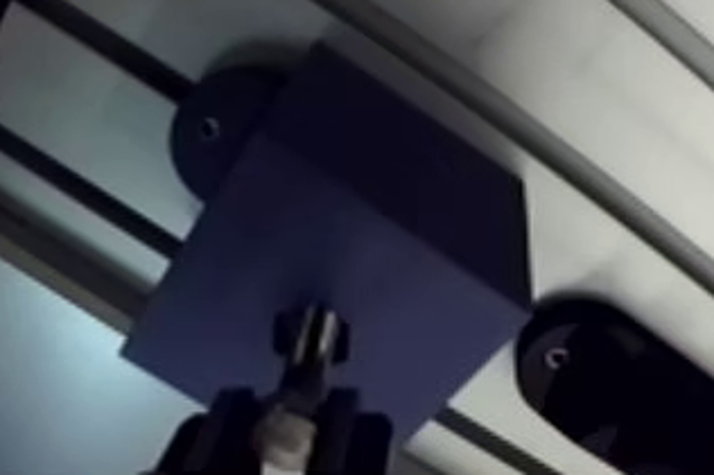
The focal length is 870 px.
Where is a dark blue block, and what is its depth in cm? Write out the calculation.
Position in the image: (362, 220)
Opposite edges: (216, 196), (480, 365)
Span in the image = sqrt((480 - 216)**2 + (365 - 196)**2) = 313 px
Physical span ~ 7.3 cm
Depth = focal length * physical span / span in the image = 870 * 7.3 / 313 = 20.3 cm
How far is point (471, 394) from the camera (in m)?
0.30
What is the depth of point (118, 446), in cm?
31.1
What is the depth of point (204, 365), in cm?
21.1
